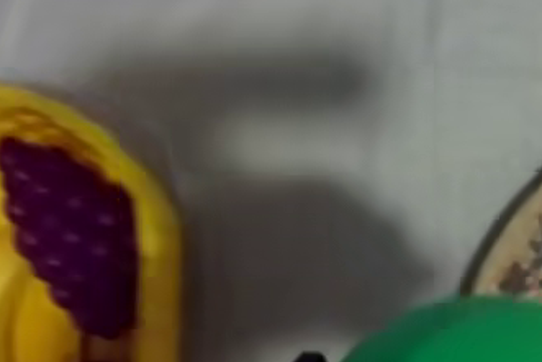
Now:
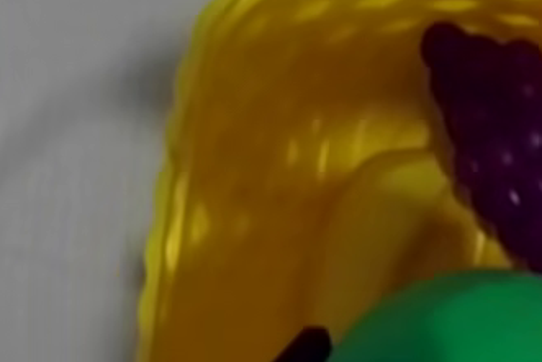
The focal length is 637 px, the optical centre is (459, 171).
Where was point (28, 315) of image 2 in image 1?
out of view
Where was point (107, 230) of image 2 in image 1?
out of view
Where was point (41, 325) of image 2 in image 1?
out of view
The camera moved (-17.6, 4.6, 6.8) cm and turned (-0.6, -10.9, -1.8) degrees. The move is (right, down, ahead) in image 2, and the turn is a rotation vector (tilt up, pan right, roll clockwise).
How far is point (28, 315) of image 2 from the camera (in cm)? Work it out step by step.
Match in image 1: out of view, so can't triangulate
Estimated depth ≈ 30.3 cm
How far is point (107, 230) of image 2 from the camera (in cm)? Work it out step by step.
Match in image 1: out of view, so can't triangulate
Estimated depth ≈ 29.8 cm
